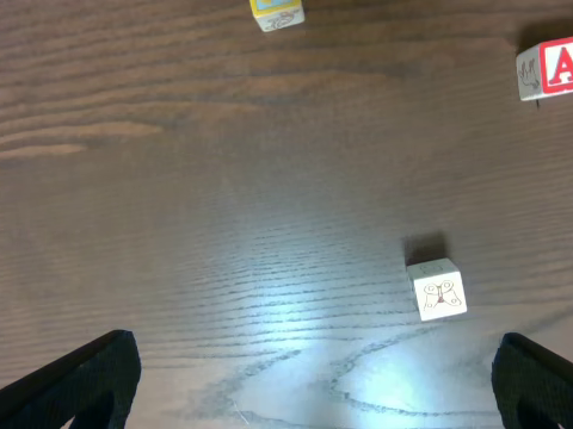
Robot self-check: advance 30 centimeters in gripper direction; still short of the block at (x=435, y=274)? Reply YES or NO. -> NO.
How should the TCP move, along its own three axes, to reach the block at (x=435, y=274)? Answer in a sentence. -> In the end effector's own frame, reaching the block at (x=435, y=274) takes a move of 7.9 centimeters to the right, 7.1 centimeters down and 13.5 centimeters forward.
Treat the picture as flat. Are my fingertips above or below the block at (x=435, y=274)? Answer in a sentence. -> In the picture, the fingertips are below the block at (x=435, y=274).
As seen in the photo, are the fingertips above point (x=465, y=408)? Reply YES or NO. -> YES.
